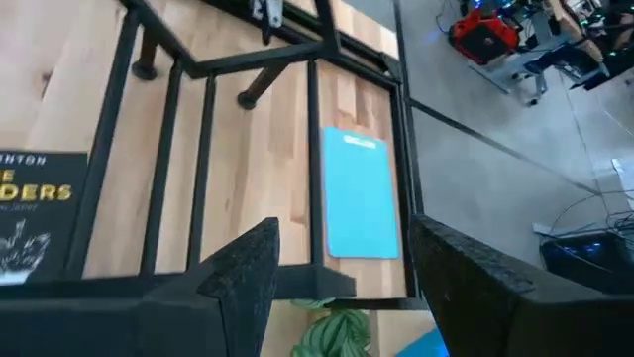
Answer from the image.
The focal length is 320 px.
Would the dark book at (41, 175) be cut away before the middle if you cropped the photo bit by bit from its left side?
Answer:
yes
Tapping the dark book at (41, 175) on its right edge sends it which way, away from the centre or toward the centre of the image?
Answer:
away from the centre
